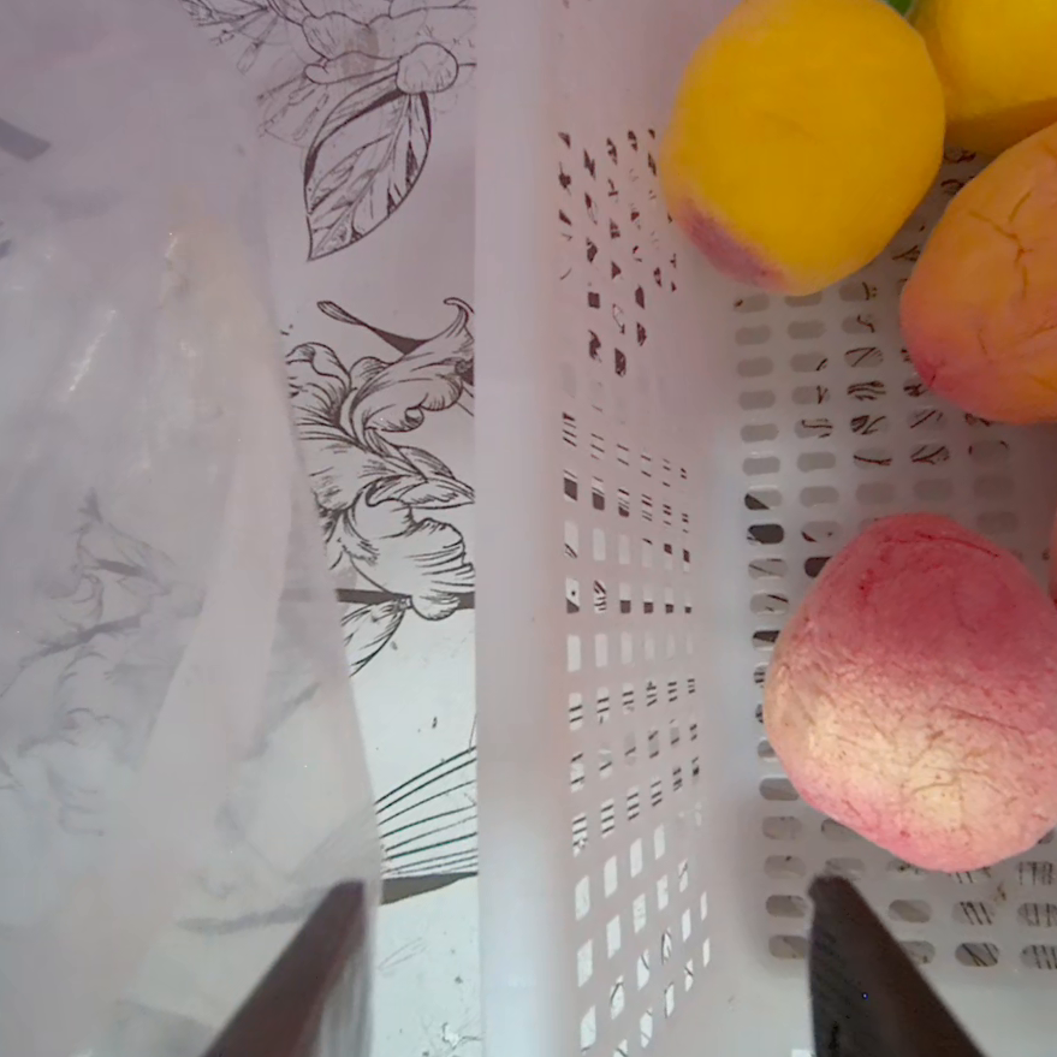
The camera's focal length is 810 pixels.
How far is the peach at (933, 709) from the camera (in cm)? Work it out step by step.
Real size ≈ 6.4 cm
Opposite edges: (854, 829), (1026, 572)
Size in the image = √((1026 − 854)² + (829 − 572)²) = 309 px
Distance = focal length × real size ÷ size in the image = 810 × 6.4 ÷ 309 = 16.8 cm
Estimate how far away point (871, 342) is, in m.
0.244
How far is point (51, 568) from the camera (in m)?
0.290
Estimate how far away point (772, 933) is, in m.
0.222
